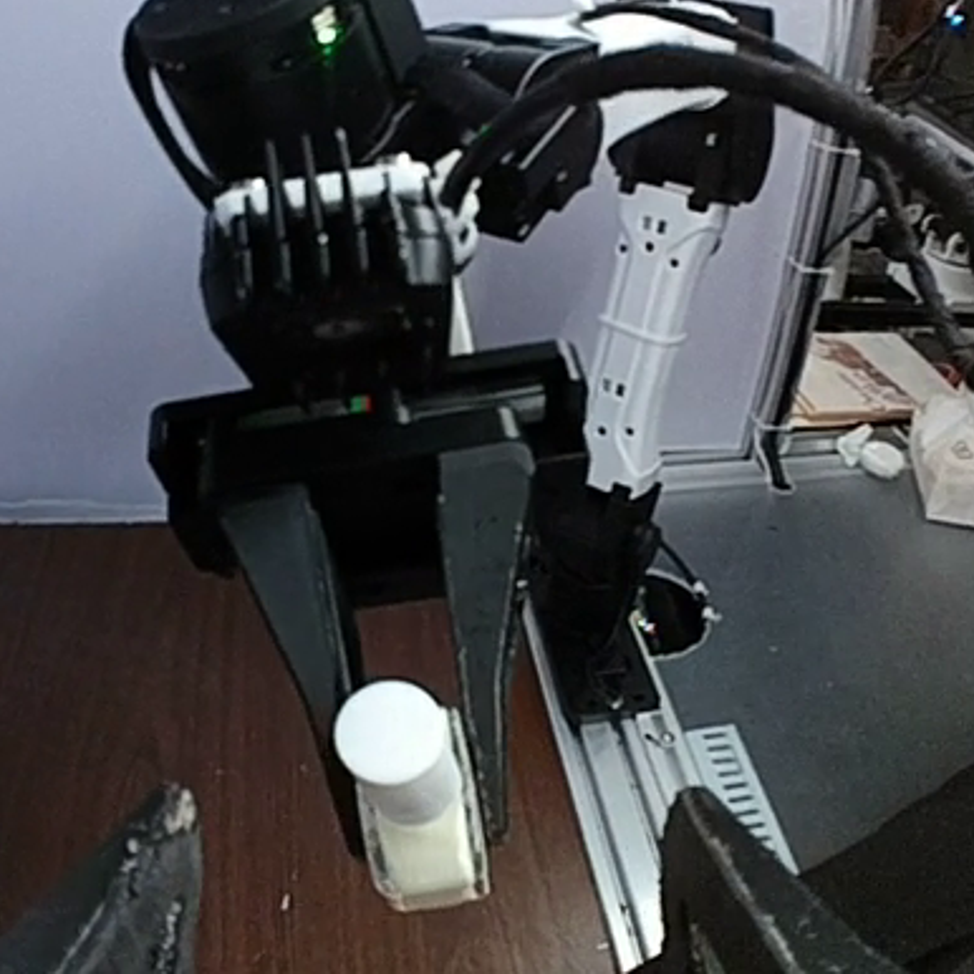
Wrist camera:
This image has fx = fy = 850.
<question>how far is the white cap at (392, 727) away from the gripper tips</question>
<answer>about 0.9 in</answer>
